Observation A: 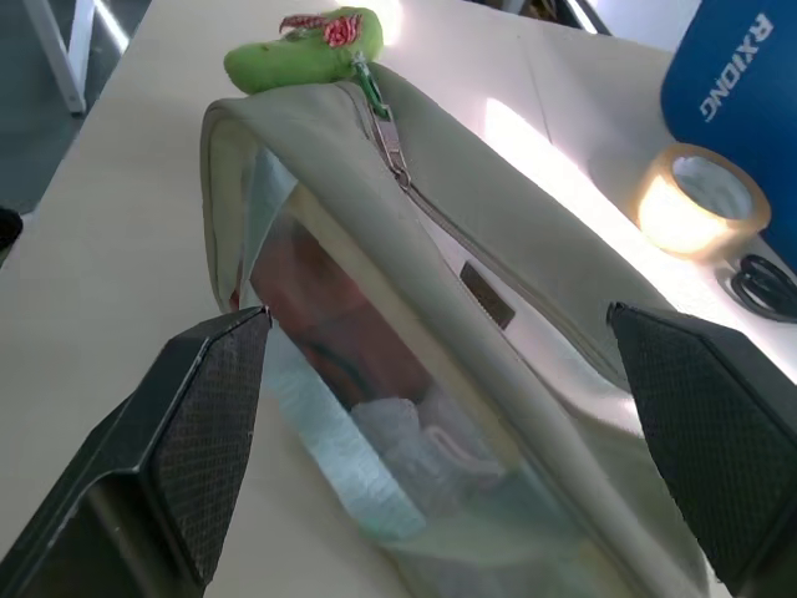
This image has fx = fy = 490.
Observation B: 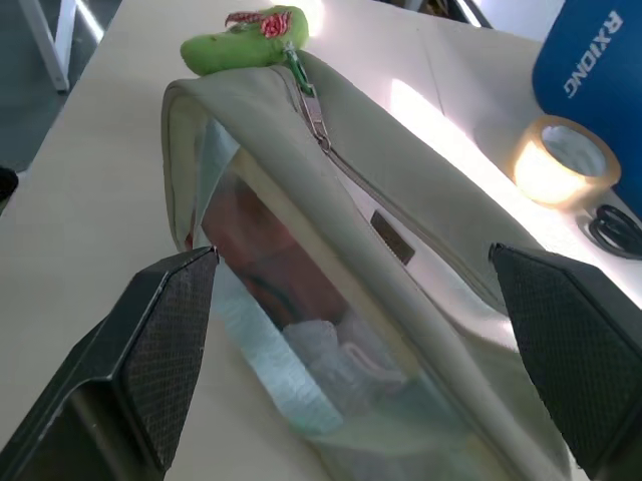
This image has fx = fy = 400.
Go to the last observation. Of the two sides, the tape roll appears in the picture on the right.
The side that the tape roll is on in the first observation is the right.
